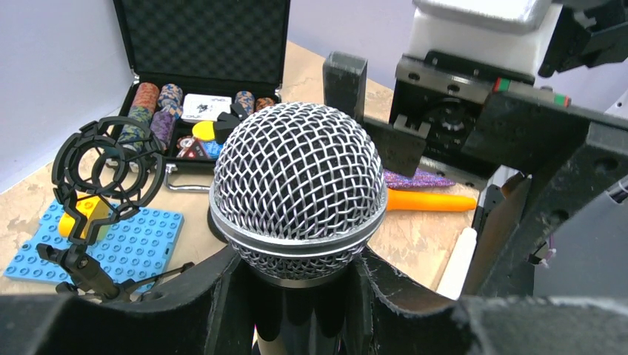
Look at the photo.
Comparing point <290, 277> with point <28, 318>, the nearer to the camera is point <28, 318>.
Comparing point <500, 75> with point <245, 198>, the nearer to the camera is point <245, 198>.
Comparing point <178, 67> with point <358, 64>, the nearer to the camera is point <358, 64>.
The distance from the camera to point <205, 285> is 7 centimetres.
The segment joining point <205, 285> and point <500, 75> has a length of 15 centimetres.
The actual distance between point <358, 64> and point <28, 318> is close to 14 centimetres.
